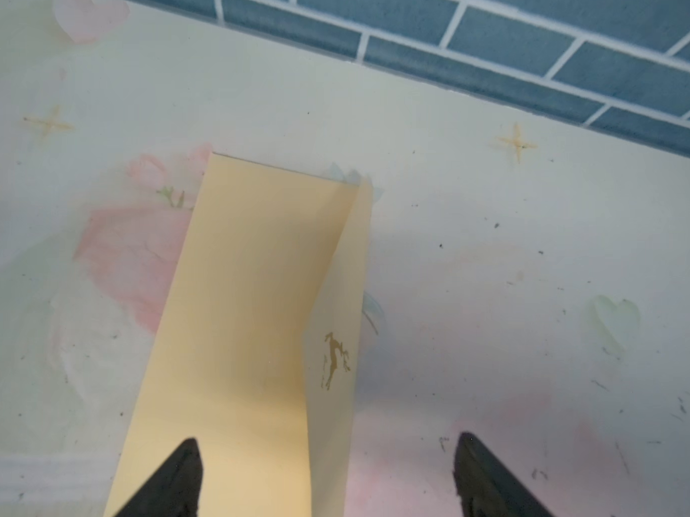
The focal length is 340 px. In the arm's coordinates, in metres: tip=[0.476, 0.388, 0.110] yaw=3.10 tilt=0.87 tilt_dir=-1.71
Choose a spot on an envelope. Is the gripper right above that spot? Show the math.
Envelope: at (251, 283)
Going straight down, the gripper lands at: (302, 433)
Error right in the image ≈ -0.032 m
Error up in the image ≈ 0.076 m
Image right, in the arm's axes = (cos(yaw), sin(yaw)) = (cos(3.10), sin(3.10)) = (-0.999, 0.042)
Image up, in the arm's axes = (-sin(yaw), cos(yaw)) = (-0.042, -0.999)
Move = error right × image right + error up × image up = -0.032 × (-0.999, 0.042) + 0.076 × (-0.042, -0.999) = (0.029, -0.077) m
Target = tip + move = (0.476, 0.388) + (0.029, -0.077) = (0.505, 0.311) m
Distance to move = √(0.029² + (-0.077)²) = 0.082 m
Lined up (within 0.02 m)? 0.082 ≥ 0.02, so no
